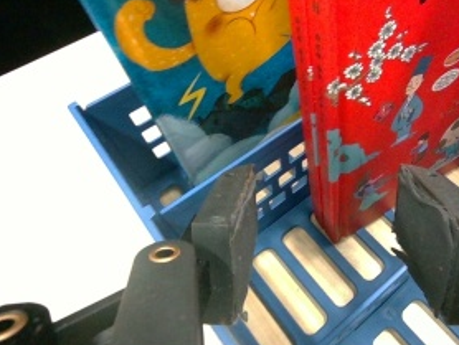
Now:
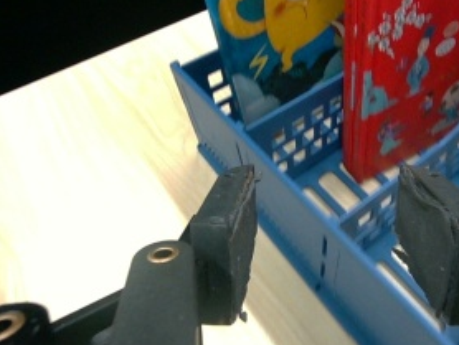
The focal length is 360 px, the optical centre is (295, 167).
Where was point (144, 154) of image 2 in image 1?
[68, 203]
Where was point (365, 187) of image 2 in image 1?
[343, 246]
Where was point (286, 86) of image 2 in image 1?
[238, 120]
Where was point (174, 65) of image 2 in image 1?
[73, 108]
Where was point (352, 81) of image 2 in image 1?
[314, 137]
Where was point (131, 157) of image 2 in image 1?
[51, 208]
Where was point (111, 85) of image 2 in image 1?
[35, 106]
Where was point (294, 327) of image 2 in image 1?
out of view
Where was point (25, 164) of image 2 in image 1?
out of view
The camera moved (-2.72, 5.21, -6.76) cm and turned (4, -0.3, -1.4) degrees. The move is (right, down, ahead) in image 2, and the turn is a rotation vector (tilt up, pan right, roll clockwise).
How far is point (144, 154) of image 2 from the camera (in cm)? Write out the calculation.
In image 1: (68, 203)
Lens distortion: small
With the camera's turn undone = (68, 203) rotated by (-4, 0.3, 1.4) degrees = (67, 223)
Disparity in x = 67 − 144 = -77 px
Pixels from centre = 67 − 295 = -228 px
Depth = (focal length × move right − pixels from centre × move ahead) ÷ disparity = (360 × (-2.72) − (-228) × (-6.76)) ÷ (-77) = (-979.2 − 1541.28) ÷ (-77) = -2520.48 ÷ (-77) = 32.7 cm
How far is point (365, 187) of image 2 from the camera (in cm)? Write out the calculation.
In image 1: (343, 246)
Lens distortion: small
With the camera's turn undone = (343, 246) rotated by (-4, 0.3, 1.4) degrees = (344, 274)
Disparity in y = 274 − 187 = 87 px
Pixels from centre = 274 − 167 = 107 px
Depth = (focal length × move down − pixels from centre × move ahead) ÷ disparity = (360 × 5.21 − 107 × (-6.76)) ÷ 87 = (1875.6 − (-723.32)) ÷ 87 = 2598.92 ÷ 87 = 29.9 cm
